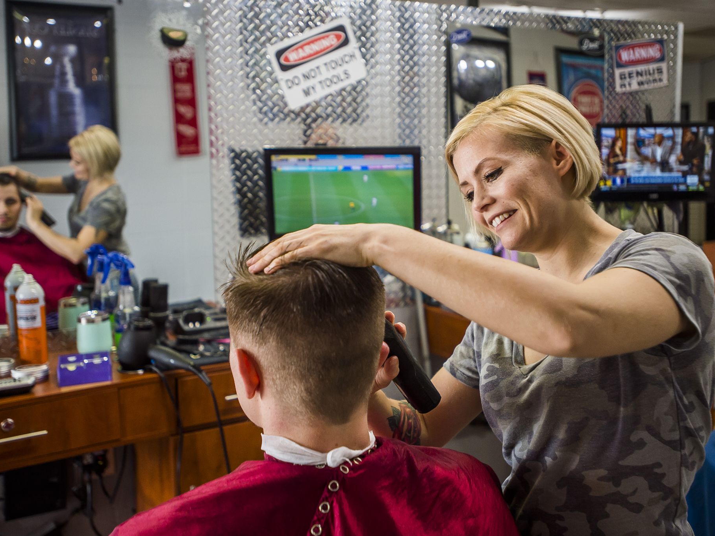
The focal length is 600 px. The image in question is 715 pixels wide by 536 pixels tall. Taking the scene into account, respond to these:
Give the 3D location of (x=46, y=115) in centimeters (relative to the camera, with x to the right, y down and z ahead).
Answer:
(-134, -66, 256)

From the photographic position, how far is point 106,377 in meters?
1.99

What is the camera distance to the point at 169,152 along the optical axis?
2.93 meters

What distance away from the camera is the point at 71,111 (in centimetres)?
263

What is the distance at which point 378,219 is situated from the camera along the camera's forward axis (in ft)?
8.92

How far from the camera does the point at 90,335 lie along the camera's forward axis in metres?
2.14

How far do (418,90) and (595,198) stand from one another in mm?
1258

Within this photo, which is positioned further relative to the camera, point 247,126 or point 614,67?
point 614,67

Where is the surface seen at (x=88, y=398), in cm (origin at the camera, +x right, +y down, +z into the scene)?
(-88, 43, 194)

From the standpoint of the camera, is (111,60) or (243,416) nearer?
(243,416)

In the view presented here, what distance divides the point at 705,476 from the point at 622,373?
1590 millimetres

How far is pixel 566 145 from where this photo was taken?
1192 mm

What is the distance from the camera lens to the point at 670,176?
3.49 meters

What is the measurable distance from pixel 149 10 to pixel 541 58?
2.14 metres

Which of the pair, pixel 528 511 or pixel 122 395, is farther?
pixel 122 395

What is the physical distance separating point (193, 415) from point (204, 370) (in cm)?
17

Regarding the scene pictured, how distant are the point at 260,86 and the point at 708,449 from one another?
234 cm

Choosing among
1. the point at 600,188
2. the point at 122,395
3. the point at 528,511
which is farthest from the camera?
the point at 600,188

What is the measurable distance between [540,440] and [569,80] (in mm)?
2942

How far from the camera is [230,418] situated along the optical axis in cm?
222

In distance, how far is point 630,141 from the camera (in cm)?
343

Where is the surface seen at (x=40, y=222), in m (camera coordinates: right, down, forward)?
(-1.37, -0.19, 2.56)

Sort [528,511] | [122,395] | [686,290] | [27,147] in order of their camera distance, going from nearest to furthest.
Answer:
[686,290]
[528,511]
[122,395]
[27,147]
